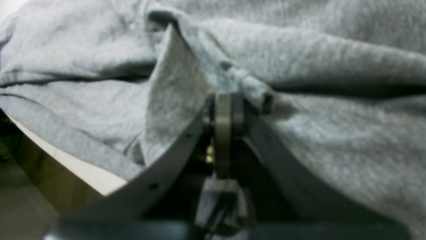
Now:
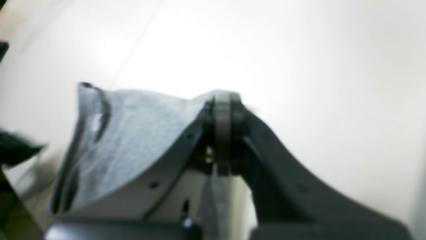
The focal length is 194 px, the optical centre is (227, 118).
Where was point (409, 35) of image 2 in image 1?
out of view
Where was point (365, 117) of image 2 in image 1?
out of view
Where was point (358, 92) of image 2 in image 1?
out of view
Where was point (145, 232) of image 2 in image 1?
on the gripper
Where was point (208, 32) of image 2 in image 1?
out of view
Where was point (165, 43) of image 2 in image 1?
out of view
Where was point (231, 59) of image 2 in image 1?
out of view
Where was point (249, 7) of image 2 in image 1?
out of view
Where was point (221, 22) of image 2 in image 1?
out of view
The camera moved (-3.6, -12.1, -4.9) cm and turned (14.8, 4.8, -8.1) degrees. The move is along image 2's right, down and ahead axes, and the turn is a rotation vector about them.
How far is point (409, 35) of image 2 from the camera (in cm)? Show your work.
Same point in image 1: out of view, so can't triangulate
Depth by eye: about 20.5 cm
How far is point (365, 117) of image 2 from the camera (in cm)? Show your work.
Same point in image 1: out of view, so can't triangulate
Depth by eye: about 19.4 cm
